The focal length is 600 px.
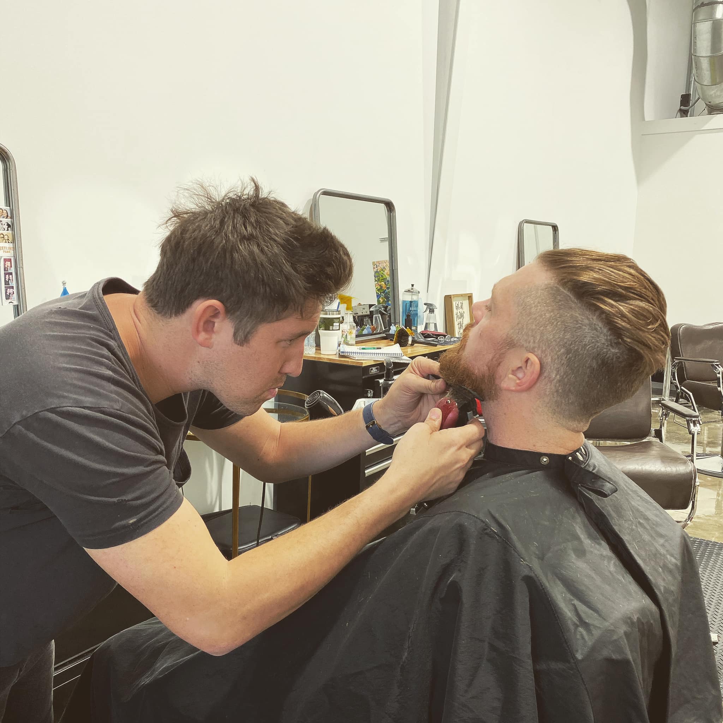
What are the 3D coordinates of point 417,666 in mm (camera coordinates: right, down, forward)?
(95, 512, 1013)

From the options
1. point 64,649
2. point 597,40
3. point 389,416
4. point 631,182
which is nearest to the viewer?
point 389,416

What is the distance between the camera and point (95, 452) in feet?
2.87

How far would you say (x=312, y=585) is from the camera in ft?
3.37

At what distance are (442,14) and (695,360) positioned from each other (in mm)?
2994

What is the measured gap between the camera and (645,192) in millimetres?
7082

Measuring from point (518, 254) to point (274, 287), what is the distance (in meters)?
4.60

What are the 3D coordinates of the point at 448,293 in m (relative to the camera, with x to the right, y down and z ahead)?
(0.65, -0.51, 4.50)

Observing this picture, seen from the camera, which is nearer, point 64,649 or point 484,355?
point 484,355

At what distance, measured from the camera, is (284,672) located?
1.09 metres

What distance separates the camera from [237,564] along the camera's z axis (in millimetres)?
1001

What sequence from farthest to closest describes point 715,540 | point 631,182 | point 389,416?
point 631,182
point 715,540
point 389,416

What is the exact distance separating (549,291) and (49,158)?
1895mm

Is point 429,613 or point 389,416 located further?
point 389,416

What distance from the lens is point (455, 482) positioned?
4.06 ft

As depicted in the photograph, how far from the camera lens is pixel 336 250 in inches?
43.8

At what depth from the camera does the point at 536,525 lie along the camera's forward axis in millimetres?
1100

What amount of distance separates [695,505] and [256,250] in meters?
2.75

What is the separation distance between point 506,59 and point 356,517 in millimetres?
4650

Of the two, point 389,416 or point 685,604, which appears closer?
point 685,604

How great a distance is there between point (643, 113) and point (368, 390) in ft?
20.0

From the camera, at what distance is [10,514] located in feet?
3.23

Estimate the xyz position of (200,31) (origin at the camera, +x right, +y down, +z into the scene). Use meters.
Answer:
(-0.70, -1.45, 2.64)
